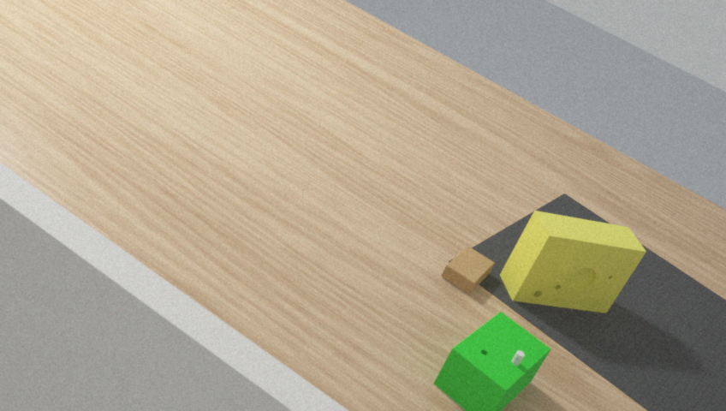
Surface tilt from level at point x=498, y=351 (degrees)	0°
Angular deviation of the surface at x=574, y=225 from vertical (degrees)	90°
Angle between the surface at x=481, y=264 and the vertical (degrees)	90°
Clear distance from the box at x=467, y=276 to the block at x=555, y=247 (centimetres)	1.3cm
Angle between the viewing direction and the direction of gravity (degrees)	59°
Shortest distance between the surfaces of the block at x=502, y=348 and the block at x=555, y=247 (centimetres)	9.0cm
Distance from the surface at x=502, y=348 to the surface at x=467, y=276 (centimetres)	13.1cm
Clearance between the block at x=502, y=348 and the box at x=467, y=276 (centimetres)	7.0cm
